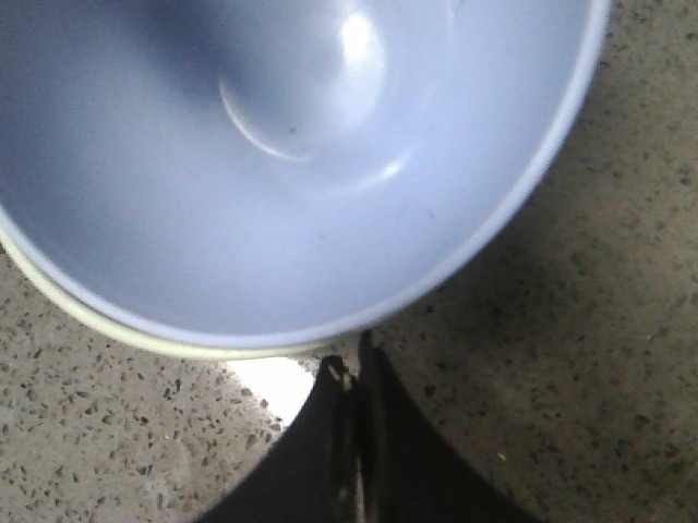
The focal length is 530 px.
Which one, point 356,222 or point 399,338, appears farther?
point 399,338

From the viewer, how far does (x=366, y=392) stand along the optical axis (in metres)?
0.095

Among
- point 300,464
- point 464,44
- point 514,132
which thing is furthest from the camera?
point 464,44

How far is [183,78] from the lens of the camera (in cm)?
15.0

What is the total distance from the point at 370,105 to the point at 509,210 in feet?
0.231

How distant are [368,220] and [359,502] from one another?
0.204 ft

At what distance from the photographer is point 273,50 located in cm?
15.5

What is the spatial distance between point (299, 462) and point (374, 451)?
1.1 centimetres

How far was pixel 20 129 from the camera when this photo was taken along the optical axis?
0.124 m

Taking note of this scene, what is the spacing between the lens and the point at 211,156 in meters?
0.146

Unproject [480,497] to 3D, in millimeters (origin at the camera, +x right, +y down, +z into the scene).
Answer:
(15, 30, 65)

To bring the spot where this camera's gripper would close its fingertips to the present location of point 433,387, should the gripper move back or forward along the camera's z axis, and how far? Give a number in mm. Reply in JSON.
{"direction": "forward", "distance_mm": 30}

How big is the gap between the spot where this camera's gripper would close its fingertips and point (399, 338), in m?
0.037

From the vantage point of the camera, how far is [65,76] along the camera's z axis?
0.134m

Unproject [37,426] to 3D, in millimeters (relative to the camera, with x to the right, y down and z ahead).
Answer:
(-93, 52, 159)

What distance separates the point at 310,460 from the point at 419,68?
0.343 feet

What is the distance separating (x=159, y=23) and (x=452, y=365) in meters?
0.123

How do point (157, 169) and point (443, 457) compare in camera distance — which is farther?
point (157, 169)

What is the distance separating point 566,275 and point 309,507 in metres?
0.109

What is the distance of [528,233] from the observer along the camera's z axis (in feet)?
0.502

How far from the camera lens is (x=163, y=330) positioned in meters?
0.105

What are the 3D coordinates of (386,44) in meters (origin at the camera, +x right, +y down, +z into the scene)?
(0.009, -0.057, 0.149)

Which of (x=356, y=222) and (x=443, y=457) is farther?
(x=356, y=222)

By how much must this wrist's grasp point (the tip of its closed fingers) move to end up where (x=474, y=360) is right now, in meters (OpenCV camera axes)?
(0.033, -0.002, 0.030)

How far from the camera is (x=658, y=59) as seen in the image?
0.523 ft

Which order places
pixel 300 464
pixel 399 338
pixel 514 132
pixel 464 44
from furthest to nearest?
pixel 399 338, pixel 464 44, pixel 514 132, pixel 300 464

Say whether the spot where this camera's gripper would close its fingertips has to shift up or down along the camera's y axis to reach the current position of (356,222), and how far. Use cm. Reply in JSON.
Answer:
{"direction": "up", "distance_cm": 3.8}
